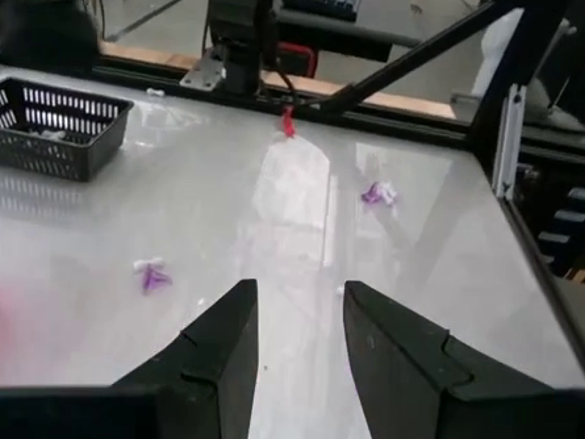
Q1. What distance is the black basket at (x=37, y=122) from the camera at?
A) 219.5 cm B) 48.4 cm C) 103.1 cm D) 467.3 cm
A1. B

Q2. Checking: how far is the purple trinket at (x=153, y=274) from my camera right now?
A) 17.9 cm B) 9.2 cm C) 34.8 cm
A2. C

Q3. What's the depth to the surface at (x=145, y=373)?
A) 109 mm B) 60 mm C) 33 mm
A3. B

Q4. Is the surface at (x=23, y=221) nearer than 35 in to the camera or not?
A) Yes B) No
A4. A

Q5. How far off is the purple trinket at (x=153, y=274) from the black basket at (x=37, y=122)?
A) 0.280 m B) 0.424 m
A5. A

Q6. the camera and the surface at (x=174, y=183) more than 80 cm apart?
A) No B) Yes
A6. A

